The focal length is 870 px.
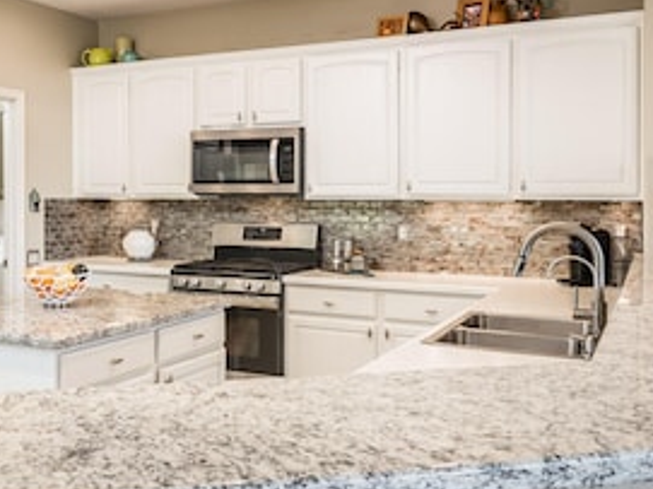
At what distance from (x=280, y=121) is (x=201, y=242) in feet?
3.62

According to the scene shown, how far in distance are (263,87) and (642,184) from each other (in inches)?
84.9

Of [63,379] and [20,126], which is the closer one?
[63,379]

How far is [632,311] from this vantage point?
2.07 metres

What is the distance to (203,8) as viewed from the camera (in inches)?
226

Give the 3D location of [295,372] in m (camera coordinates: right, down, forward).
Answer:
(-0.19, 0.73, 4.93)

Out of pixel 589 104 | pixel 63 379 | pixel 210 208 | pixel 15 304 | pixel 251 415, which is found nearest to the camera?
pixel 251 415

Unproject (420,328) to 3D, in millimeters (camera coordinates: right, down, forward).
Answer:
(480, 453, 4708)

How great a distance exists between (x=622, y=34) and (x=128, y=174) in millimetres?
2985

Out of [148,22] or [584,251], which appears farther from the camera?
[148,22]

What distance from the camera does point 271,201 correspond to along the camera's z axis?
5628mm

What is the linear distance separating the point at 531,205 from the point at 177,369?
2.40m

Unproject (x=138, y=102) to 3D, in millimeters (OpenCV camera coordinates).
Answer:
(-1239, -931, 5606)

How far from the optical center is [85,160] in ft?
18.8

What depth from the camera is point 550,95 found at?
15.4 ft

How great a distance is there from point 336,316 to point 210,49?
2065 mm

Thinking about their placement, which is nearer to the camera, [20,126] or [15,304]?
[15,304]

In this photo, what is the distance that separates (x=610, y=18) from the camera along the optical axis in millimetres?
4530

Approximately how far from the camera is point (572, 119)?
183 inches

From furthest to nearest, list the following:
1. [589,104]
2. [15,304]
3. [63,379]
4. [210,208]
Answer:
[210,208], [589,104], [15,304], [63,379]

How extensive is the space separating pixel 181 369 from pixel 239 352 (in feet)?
4.86

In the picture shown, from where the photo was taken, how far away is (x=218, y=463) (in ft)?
2.39

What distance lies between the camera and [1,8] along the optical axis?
508 cm
